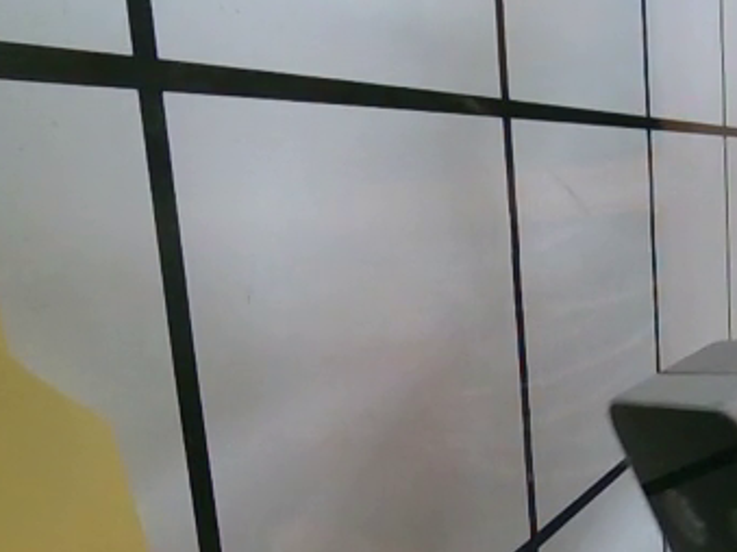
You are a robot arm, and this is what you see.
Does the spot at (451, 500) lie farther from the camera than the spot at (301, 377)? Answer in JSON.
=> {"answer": true}
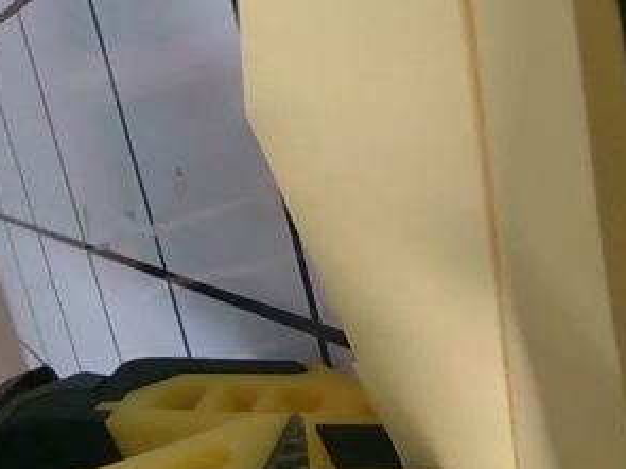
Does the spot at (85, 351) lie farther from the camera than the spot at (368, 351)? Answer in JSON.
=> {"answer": true}
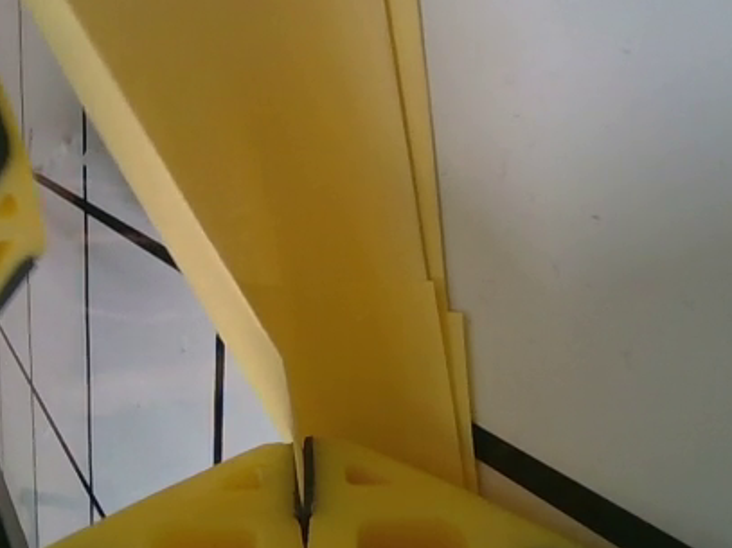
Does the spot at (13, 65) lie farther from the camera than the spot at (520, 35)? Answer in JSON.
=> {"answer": true}
